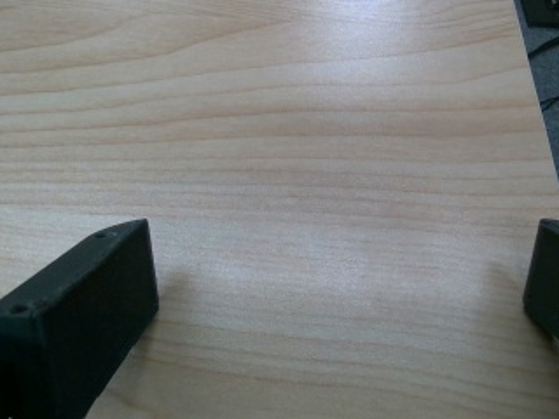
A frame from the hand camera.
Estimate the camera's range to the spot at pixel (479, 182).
Around 4.2 inches.
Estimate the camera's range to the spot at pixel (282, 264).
Around 4.0 inches.
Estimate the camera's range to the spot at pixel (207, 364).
Around 3.6 inches.
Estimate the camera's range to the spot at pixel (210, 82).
Around 5.2 inches.
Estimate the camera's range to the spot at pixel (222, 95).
Around 5.1 inches.
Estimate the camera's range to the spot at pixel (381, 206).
Around 4.2 inches.
